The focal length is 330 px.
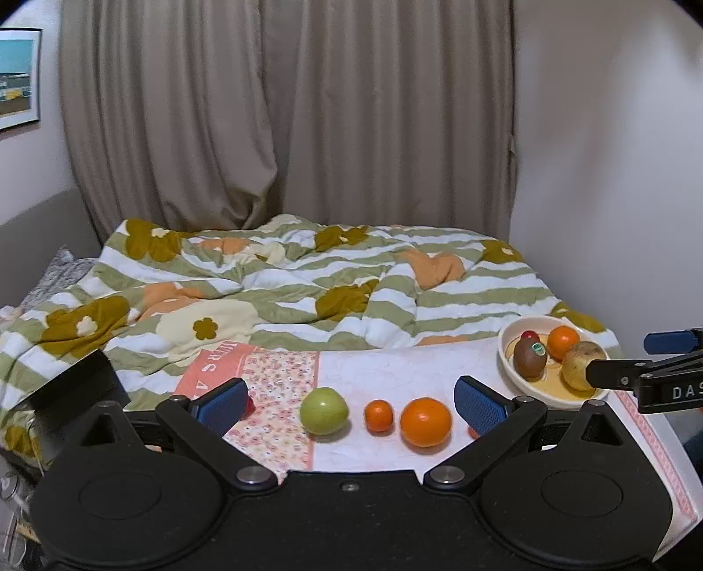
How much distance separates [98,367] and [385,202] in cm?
134.5

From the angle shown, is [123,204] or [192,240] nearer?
[192,240]

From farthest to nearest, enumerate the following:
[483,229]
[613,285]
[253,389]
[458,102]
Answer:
1. [483,229]
2. [458,102]
3. [613,285]
4. [253,389]

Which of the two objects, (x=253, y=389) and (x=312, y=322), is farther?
(x=312, y=322)

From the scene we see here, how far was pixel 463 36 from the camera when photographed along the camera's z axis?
3.388ft

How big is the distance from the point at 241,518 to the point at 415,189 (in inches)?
62.64

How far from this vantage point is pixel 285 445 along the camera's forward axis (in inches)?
13.77

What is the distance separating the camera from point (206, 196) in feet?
4.247

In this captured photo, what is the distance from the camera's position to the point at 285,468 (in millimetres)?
323

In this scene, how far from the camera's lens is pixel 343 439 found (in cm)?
35.9

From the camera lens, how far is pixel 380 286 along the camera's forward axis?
92.5cm

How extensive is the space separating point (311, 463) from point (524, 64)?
1611 mm

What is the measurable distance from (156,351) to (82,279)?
52.8cm

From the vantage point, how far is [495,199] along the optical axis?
144.1 cm

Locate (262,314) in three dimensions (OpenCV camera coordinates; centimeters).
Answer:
(-23.9, 2.0, 85.5)

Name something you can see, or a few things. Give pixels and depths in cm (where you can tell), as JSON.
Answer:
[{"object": "green apple", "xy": [324, 411], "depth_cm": 34.4}, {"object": "black box", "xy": [75, 396]}, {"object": "cream bowl", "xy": [503, 345], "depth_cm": 45.5}, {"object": "small tangerine", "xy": [378, 414], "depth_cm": 35.4}]

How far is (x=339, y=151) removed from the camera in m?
1.367

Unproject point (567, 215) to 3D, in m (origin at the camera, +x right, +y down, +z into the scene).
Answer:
(0.802, -0.341, 1.011)
